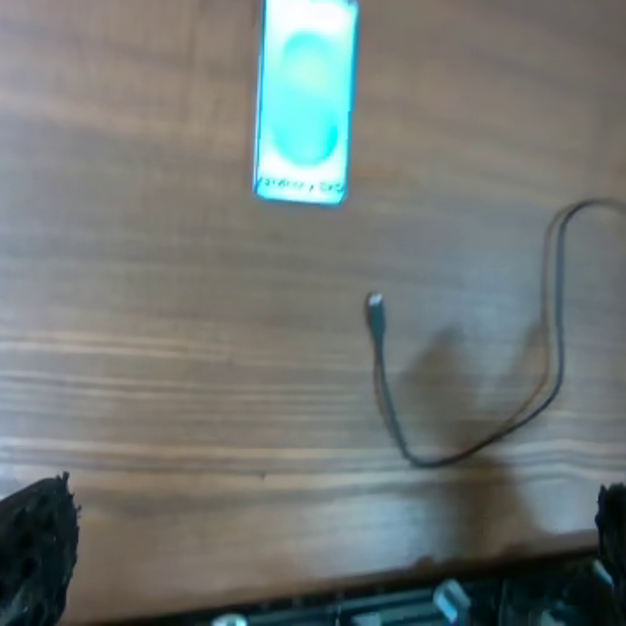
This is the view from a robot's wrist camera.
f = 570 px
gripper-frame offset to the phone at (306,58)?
Left: 1.2 in, up: 2.4 in and forward: 14.4 in.
